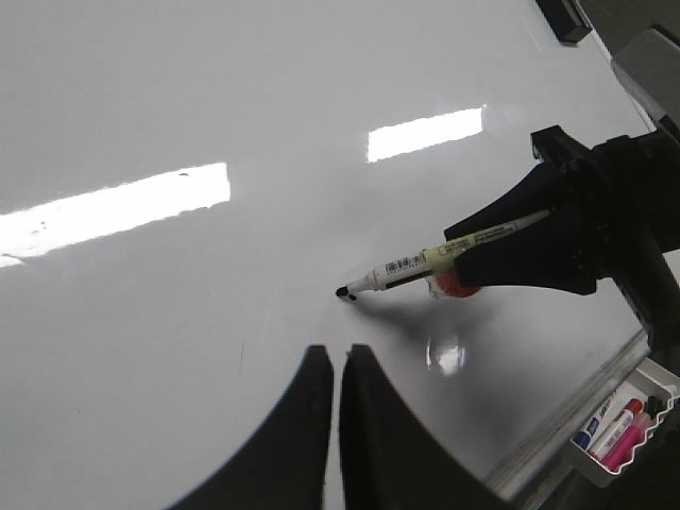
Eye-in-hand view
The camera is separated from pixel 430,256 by 29.0 cm.
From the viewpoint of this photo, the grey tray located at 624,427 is 64.2 cm away.
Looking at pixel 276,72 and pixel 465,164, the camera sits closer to pixel 276,72.
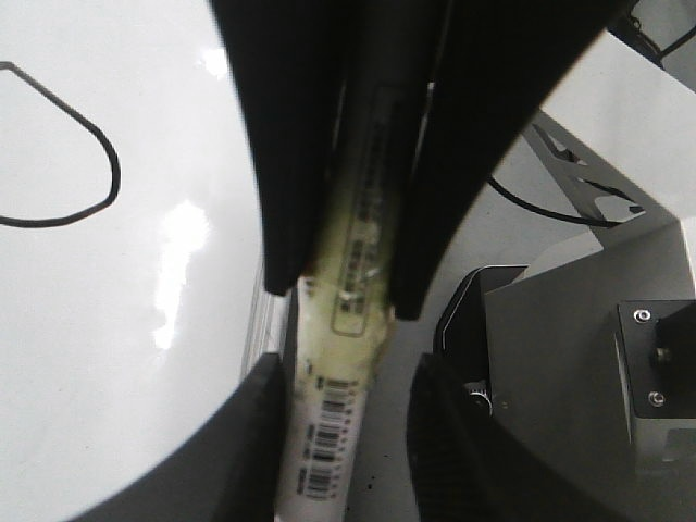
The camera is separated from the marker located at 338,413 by 9.8 cm.
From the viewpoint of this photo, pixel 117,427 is 22.1 cm away.
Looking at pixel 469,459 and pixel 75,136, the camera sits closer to pixel 469,459.
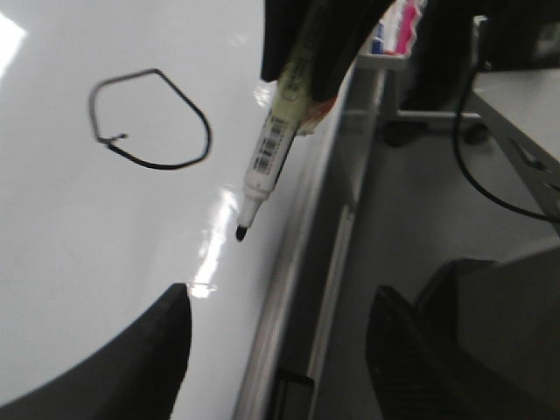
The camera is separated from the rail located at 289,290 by 29.2 cm.
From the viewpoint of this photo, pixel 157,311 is 9.3 cm away.
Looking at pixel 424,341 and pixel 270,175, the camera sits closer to pixel 424,341.
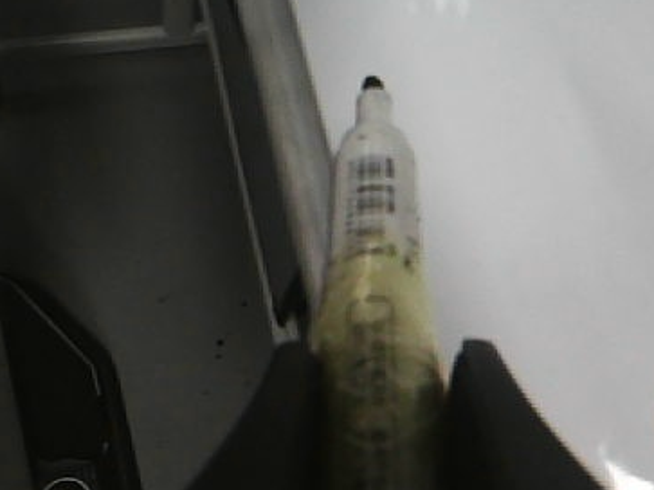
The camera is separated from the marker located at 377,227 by 12.6 cm.
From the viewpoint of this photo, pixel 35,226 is 112.4 cm away.
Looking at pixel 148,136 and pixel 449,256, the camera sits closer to pixel 449,256.
